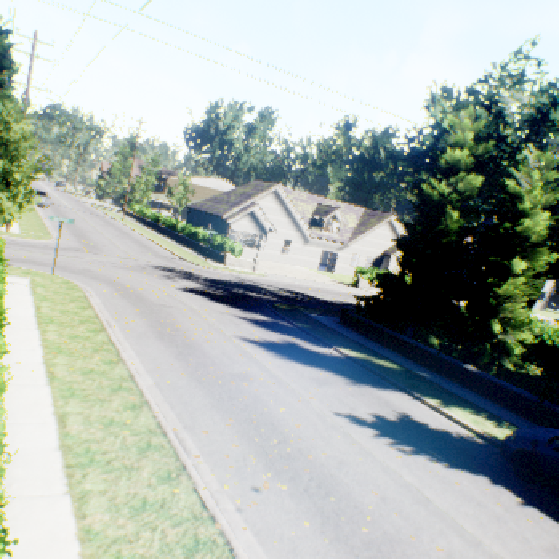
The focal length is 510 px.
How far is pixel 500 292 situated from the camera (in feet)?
62.8

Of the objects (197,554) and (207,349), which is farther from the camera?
(207,349)

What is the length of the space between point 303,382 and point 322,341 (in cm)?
590

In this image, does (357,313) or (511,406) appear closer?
(511,406)

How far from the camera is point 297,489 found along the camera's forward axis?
29.5ft

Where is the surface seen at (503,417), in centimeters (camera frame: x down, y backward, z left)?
(437, -1609, -703)

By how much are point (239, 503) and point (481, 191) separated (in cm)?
2210

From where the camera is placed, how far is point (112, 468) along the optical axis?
808 cm

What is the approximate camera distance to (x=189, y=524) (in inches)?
281

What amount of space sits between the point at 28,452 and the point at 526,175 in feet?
62.6

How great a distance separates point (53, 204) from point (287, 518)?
6280 centimetres

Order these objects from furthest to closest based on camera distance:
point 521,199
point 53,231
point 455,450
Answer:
point 53,231
point 521,199
point 455,450

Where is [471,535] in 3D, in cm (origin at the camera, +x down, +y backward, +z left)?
(447, -880, -333)

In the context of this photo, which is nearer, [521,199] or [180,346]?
[180,346]

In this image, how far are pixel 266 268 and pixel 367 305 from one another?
2116 cm

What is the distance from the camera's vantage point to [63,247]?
99.4 ft

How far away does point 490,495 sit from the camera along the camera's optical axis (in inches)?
415

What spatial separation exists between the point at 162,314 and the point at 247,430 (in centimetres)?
953

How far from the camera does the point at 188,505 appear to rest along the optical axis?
7.57 meters

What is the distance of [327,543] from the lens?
762cm

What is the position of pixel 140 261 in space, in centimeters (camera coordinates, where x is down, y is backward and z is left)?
(-101, -3166, 865)

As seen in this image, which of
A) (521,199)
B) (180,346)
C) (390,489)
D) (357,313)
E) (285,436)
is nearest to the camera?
(390,489)

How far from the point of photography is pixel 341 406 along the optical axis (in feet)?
45.6
